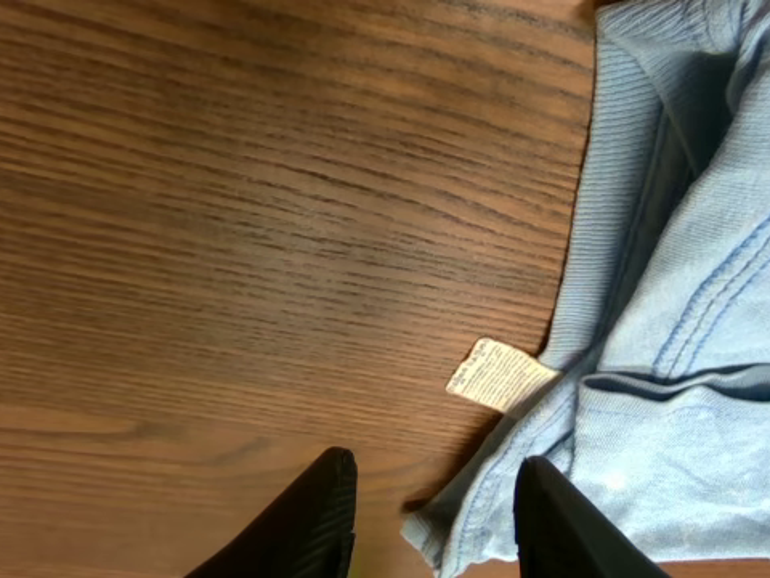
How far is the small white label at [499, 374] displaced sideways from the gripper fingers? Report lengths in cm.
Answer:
Right: 2.0 cm
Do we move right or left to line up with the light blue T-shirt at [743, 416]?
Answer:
Right
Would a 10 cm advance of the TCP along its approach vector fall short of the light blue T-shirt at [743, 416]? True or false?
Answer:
False
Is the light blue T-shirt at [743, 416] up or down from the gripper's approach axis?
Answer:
Down
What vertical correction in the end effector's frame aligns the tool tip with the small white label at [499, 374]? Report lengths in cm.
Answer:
Down: 2.5 cm
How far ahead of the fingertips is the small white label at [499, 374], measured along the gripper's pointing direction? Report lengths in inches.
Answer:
Approx. 2.7 in
